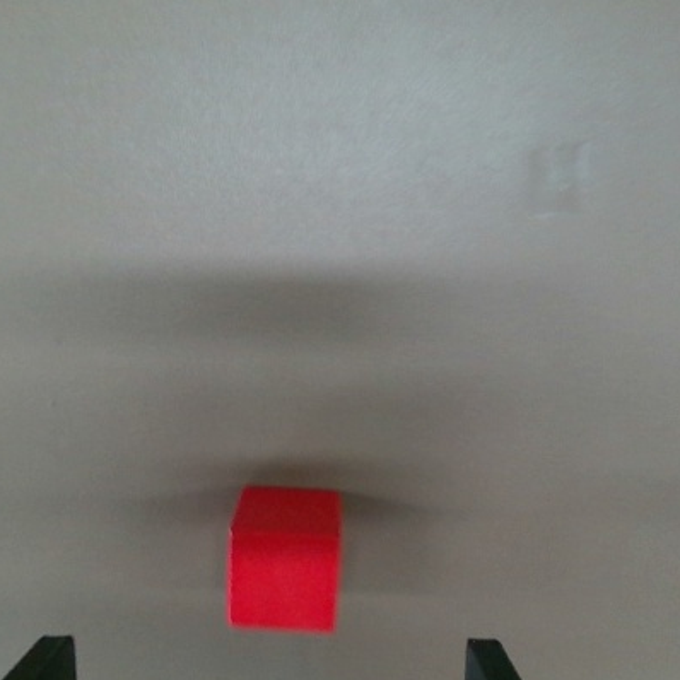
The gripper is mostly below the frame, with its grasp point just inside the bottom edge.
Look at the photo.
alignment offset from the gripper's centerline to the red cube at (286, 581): left by 0.1 inches / down by 1.0 inches
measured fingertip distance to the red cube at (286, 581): 4.8 inches
